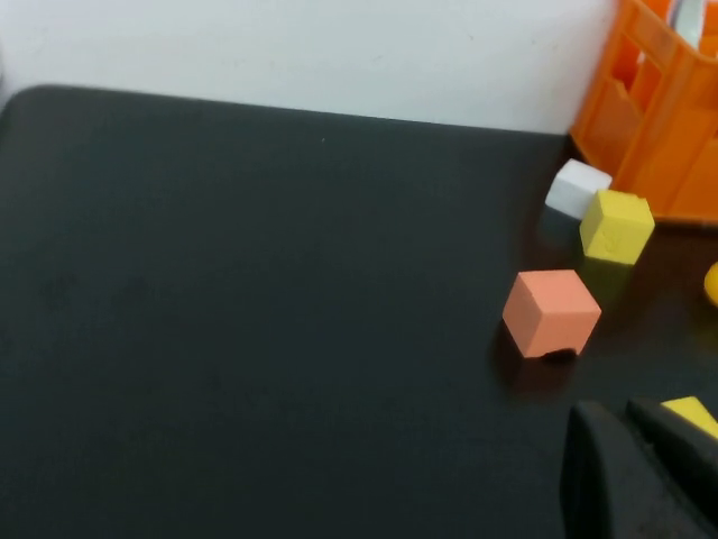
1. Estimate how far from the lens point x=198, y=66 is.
0.570 m.
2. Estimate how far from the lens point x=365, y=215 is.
0.483 m.
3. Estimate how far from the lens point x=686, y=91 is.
0.458 m.
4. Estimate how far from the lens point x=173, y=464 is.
0.309 m.
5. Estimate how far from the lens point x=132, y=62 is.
0.565 m.
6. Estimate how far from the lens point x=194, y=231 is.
0.440 m.
